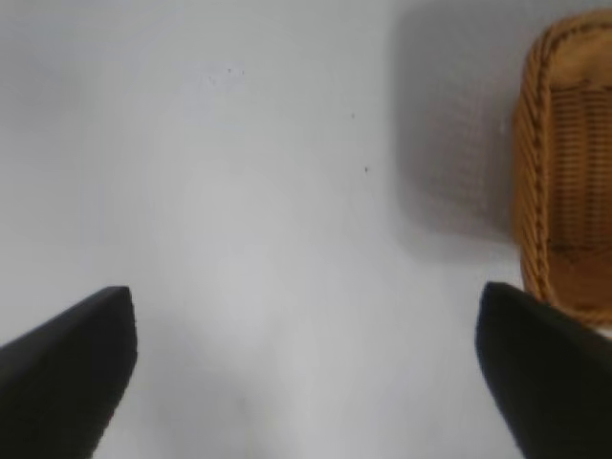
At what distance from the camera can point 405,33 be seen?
1.215ft

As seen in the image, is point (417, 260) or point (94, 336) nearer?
point (94, 336)

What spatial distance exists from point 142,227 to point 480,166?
260 millimetres

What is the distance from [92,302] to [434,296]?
31.4 cm

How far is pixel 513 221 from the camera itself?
365mm

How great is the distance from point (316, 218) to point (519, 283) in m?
0.167

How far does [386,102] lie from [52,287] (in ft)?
0.939

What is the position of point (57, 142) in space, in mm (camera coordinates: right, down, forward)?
(-187, -55, 364)

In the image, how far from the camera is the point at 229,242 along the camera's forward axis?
374mm

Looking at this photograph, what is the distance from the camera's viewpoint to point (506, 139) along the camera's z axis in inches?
14.91

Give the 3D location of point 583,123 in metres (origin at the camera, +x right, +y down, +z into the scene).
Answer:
(0.199, -0.068, 0.365)

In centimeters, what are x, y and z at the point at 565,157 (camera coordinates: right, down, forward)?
(18.7, -4.4, 36.6)

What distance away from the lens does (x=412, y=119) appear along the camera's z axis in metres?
0.375

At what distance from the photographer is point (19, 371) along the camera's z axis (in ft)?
0.260

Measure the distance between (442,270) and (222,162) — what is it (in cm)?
18.8

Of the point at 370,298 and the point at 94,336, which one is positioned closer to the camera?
the point at 94,336

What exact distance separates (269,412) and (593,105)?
33.4 centimetres

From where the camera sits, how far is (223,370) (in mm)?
379

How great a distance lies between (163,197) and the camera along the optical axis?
370mm

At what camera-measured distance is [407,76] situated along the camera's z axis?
0.373 meters
